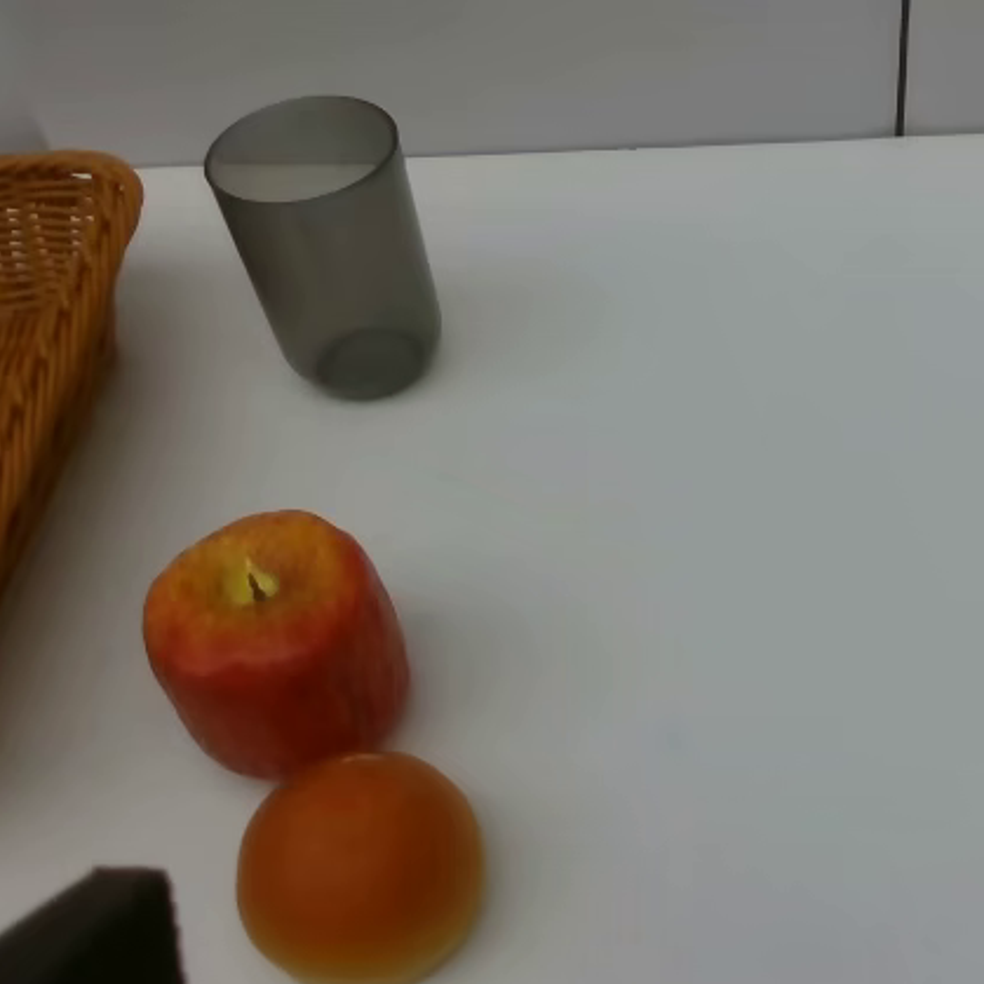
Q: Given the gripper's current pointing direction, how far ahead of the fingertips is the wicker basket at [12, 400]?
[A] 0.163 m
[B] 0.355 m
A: B
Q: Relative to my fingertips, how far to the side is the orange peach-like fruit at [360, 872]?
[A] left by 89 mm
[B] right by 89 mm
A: A
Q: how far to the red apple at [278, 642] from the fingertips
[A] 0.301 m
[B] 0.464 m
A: A
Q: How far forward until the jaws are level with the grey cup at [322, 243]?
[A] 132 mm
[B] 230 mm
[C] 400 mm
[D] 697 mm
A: C
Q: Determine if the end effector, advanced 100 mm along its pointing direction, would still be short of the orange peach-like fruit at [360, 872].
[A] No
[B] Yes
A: B
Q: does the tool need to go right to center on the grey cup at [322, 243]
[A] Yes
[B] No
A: B
